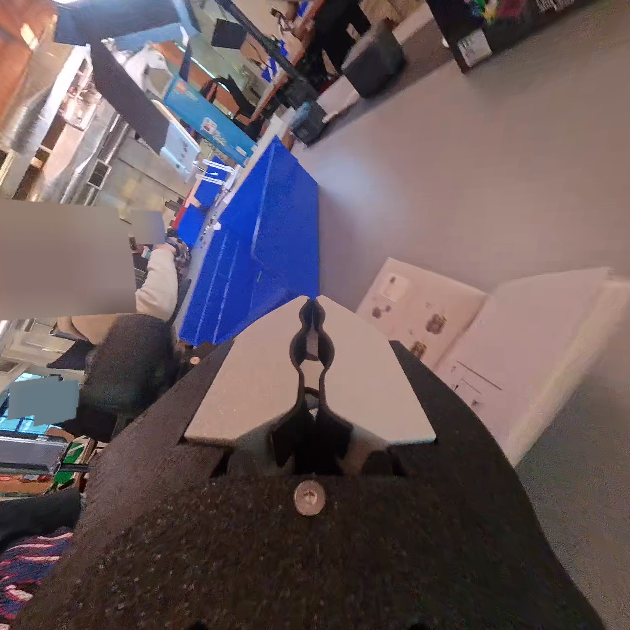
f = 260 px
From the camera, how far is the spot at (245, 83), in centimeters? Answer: 480.4 cm
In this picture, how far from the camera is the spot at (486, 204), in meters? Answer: 0.200 m
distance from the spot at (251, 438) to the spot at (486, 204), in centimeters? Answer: 22.8 cm
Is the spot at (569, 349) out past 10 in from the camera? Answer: no
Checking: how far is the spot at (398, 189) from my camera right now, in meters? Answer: 0.290 m
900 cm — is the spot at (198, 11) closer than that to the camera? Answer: yes
